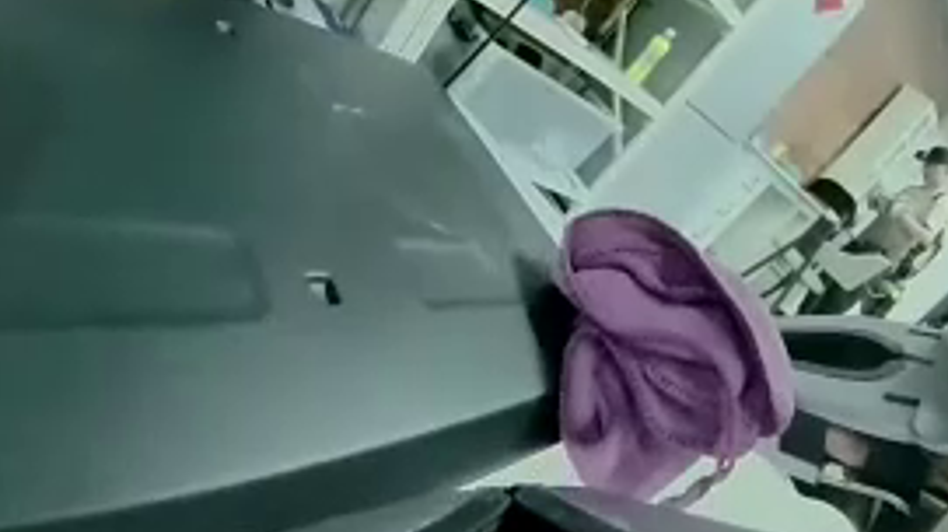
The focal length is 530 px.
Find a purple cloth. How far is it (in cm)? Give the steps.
Location: (673, 369)
Opposite edges: (676, 232), (676, 474)
Apparent size = 474 − 232 = 242 px
True size ≈ 9.0 cm
Distance = focal length × true size / apparent size = 530 × 9.0 / 242 = 19.7 cm
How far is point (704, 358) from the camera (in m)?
0.176
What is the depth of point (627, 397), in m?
0.191
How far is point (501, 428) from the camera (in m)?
0.165
